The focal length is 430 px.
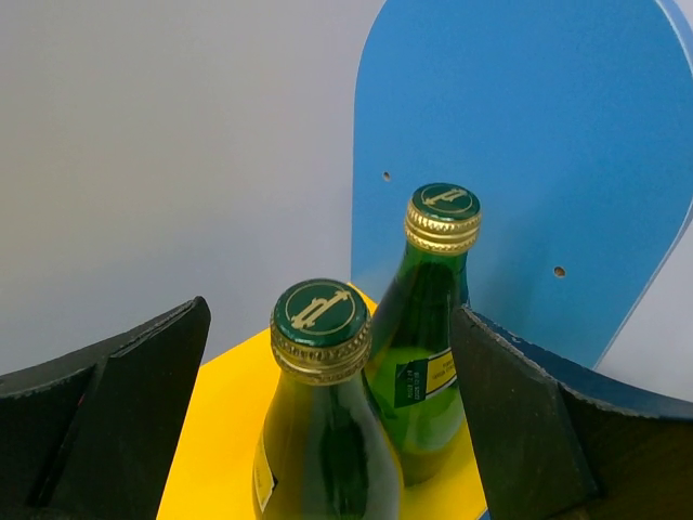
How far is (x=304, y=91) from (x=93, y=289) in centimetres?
25.2

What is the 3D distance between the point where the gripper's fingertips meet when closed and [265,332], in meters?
0.20

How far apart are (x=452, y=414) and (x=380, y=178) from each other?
0.16 meters

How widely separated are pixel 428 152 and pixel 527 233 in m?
0.07

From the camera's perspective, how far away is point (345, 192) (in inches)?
18.85

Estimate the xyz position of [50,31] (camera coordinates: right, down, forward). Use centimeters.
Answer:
(-17.8, -14.0, 25.4)

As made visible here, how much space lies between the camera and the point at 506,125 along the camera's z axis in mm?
206

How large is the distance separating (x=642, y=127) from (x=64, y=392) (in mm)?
203

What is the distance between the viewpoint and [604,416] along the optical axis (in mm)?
61

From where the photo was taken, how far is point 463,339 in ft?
0.44

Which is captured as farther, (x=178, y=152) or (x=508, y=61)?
(x=178, y=152)

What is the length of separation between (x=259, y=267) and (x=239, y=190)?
0.318 feet

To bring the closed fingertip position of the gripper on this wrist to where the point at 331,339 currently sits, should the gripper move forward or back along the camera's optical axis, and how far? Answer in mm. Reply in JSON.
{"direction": "back", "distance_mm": 35}

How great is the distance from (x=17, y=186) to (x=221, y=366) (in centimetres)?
18.5

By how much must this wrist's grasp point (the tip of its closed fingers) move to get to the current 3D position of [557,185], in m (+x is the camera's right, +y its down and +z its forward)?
(0.107, -0.054, 0.050)

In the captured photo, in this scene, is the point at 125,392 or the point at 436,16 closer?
the point at 125,392

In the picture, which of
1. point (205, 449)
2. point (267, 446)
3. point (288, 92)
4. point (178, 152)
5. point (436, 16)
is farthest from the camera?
point (288, 92)

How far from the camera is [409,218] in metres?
0.16

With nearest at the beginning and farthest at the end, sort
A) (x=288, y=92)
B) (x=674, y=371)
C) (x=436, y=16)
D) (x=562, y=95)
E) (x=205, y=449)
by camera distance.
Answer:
(x=562, y=95) < (x=436, y=16) < (x=205, y=449) < (x=288, y=92) < (x=674, y=371)

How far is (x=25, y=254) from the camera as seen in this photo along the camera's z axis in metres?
0.31

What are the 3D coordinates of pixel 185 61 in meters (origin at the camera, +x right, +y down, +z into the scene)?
(-0.117, -0.148, 0.309)

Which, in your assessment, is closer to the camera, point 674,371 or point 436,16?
point 436,16

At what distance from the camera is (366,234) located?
0.34 metres

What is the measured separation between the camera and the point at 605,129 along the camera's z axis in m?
0.17

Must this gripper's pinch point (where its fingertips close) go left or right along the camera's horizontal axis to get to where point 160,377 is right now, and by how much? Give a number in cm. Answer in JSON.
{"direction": "left", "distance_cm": 4.3}

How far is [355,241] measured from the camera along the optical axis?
358mm

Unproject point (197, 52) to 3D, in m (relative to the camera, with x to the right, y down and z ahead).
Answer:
(-0.109, -0.156, 0.311)
